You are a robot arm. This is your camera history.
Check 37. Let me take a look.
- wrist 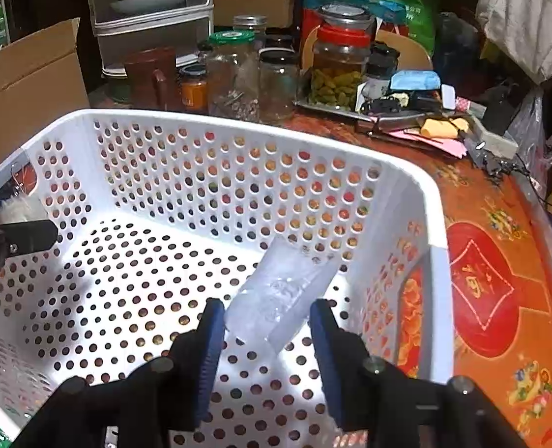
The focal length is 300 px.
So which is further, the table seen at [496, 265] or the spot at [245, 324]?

the table seen at [496, 265]

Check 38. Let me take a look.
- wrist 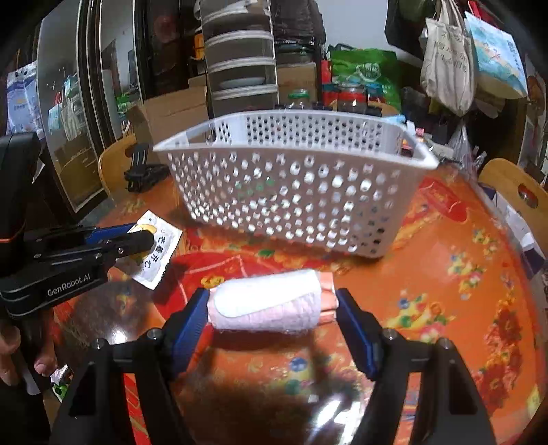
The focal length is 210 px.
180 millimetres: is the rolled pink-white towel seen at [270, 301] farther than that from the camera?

no

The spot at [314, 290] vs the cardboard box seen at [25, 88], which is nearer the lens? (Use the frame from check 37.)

the spot at [314, 290]

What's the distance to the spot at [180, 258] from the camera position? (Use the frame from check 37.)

258 millimetres

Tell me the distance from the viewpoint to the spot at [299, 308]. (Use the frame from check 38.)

102 millimetres

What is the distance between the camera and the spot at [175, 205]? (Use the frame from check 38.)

349 millimetres

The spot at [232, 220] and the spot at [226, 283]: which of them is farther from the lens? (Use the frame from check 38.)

the spot at [232, 220]

